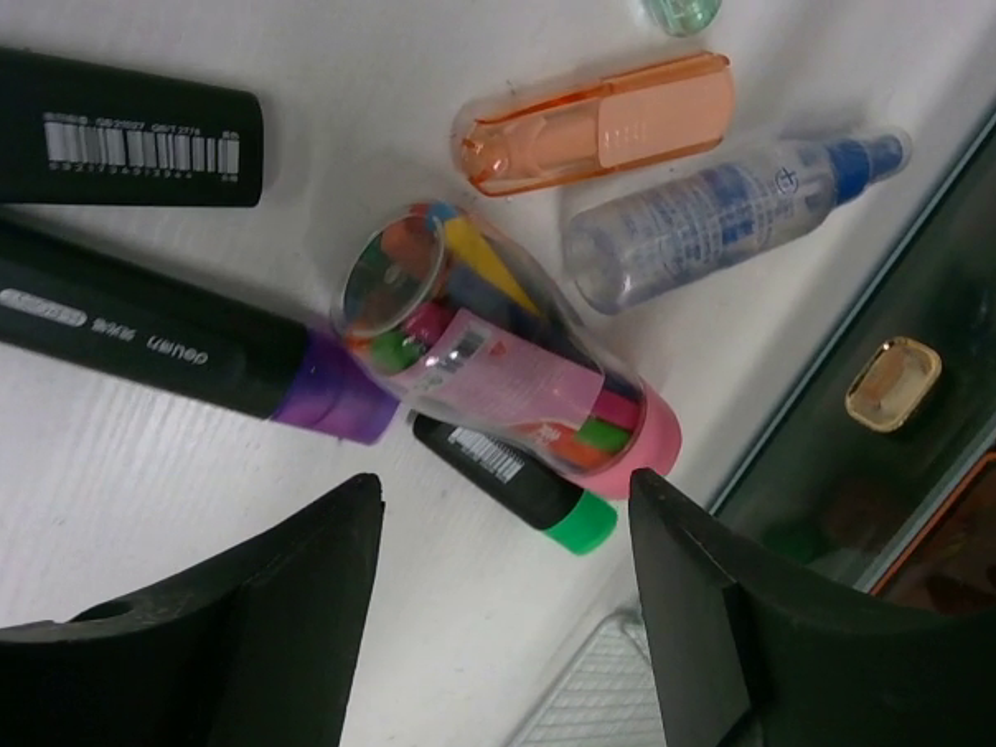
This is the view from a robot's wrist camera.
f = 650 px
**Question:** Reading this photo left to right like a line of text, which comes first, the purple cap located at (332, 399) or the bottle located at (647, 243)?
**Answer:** The purple cap

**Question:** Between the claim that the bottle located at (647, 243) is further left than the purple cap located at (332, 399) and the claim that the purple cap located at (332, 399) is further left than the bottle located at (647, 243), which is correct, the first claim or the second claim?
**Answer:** The second claim

